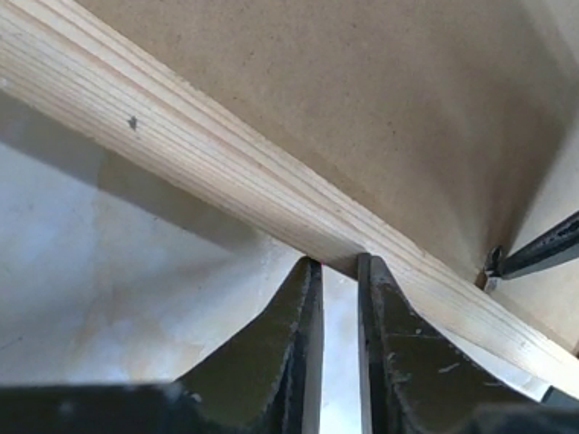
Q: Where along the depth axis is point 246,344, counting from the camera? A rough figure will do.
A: The depth is 96mm.
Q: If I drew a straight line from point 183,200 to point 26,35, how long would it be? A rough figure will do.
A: Roughly 47mm in a straight line.
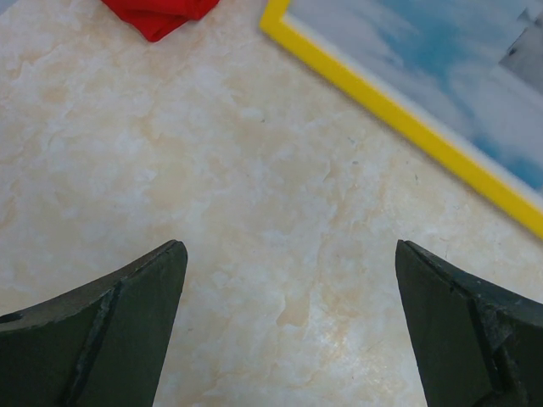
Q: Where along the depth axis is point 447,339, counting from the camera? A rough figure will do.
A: The depth is 98mm.
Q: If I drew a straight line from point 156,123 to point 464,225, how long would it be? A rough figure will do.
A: Roughly 345mm in a straight line.
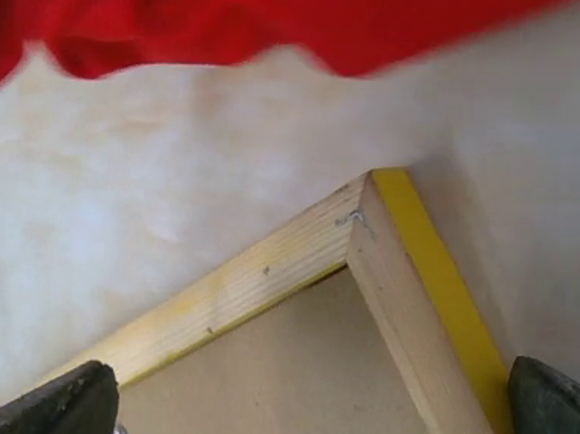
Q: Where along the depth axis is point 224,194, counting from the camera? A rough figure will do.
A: The depth is 193mm.
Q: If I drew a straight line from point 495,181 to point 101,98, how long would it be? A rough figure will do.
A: Roughly 132mm in a straight line.
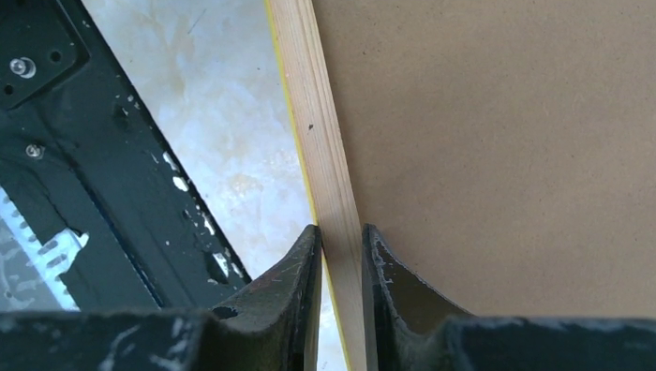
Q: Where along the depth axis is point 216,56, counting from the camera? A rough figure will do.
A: The depth is 260mm.
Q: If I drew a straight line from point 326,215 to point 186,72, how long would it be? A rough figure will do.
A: Roughly 172mm in a straight line.
